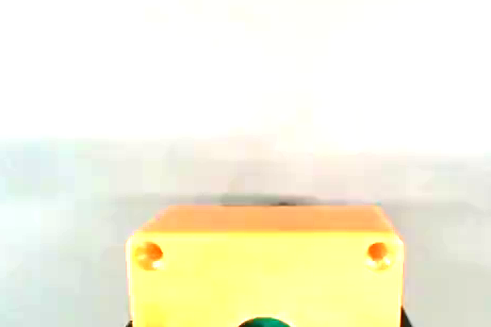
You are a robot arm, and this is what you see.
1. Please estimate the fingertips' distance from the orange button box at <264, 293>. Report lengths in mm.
41 millimetres.
